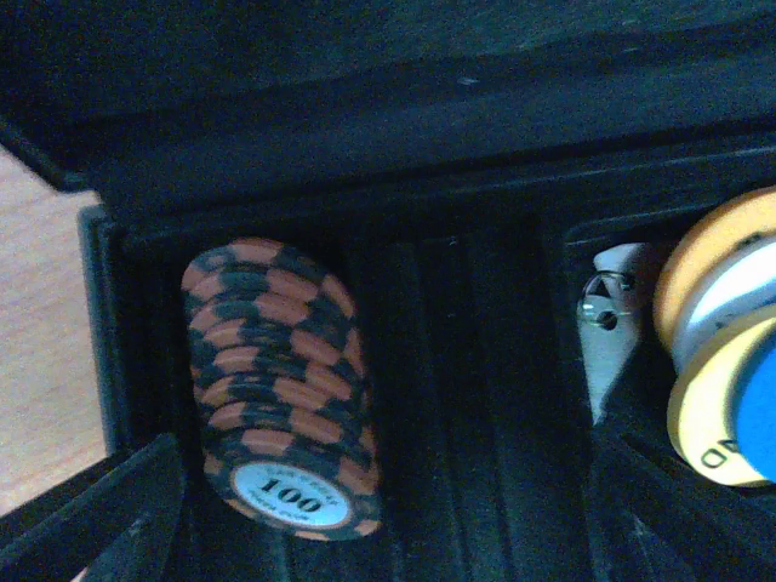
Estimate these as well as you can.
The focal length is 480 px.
Prompt: I want to know how far the blue disc is from the camera. Answer in inches. Return JSON.
Response: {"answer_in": 4.0}

Prompt: I need to point straight at the blue disc. How much left/right, how much up/down? Answer in inches. Return JSON. Positive means left and up.
Response: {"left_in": -3.1, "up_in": 0.2}

